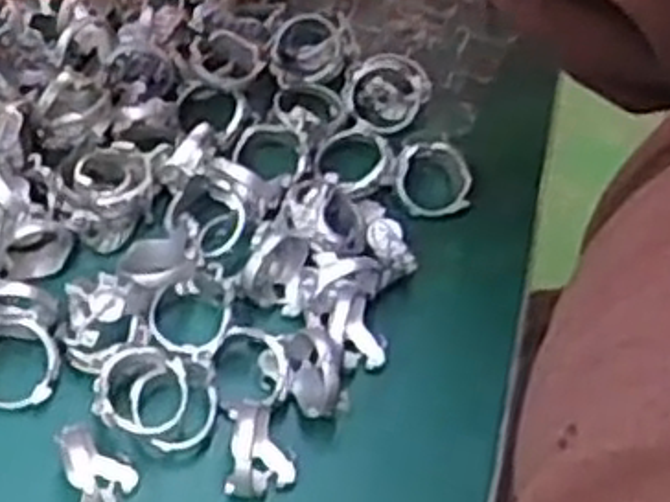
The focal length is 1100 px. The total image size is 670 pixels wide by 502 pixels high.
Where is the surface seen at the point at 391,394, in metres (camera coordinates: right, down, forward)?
(0.015, 0.041, 0.332)

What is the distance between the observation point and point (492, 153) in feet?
1.264

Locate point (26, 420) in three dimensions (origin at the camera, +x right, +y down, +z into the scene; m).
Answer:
(-0.088, 0.049, 0.308)

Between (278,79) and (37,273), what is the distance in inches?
4.38

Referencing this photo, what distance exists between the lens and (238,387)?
33.0cm

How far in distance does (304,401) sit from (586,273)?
9.2cm

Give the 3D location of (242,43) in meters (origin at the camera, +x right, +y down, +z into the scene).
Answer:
(-0.032, -0.072, 0.379)

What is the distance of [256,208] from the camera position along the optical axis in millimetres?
340

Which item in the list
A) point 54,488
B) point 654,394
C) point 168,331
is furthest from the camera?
point 168,331

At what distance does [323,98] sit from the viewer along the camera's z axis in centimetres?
38.4

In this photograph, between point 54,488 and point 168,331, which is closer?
point 54,488

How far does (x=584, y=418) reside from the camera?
239 millimetres

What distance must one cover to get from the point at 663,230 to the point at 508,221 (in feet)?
0.414

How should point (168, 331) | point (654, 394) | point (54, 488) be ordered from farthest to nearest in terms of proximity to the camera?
point (168, 331) → point (54, 488) → point (654, 394)

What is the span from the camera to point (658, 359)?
226mm

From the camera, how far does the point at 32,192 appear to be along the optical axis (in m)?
0.337

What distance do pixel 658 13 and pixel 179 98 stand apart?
16.1cm

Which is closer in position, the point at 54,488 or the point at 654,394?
the point at 654,394

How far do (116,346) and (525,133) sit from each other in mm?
165

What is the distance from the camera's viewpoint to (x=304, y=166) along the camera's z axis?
1.191 ft

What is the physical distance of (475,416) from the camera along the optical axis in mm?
333

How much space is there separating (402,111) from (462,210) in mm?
44
